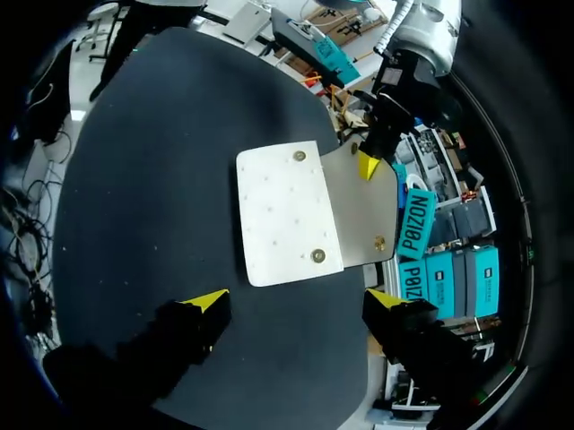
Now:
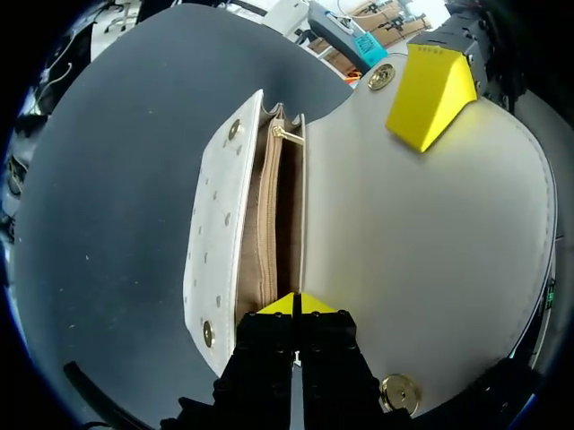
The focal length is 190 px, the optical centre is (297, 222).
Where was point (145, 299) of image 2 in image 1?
[208, 271]
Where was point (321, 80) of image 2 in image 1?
[294, 95]
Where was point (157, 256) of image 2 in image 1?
[214, 238]
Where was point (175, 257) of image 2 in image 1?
[226, 237]
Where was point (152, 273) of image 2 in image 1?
[212, 250]
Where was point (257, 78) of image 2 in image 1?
[251, 102]
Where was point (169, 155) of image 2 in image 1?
[208, 167]
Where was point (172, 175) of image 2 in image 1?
[214, 181]
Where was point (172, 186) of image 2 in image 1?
[216, 189]
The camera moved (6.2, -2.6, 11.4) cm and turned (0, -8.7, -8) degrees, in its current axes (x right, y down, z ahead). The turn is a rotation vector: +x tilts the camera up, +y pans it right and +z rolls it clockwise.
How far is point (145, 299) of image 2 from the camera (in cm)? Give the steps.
Match in image 1: (208, 271)
Lens distortion: too large to triangulate
Depth by eye ≈ 13.5 cm
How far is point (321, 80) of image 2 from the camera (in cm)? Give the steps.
Match in image 1: (294, 95)
Lens distortion: too large to triangulate
Depth by eye ≈ 40.6 cm
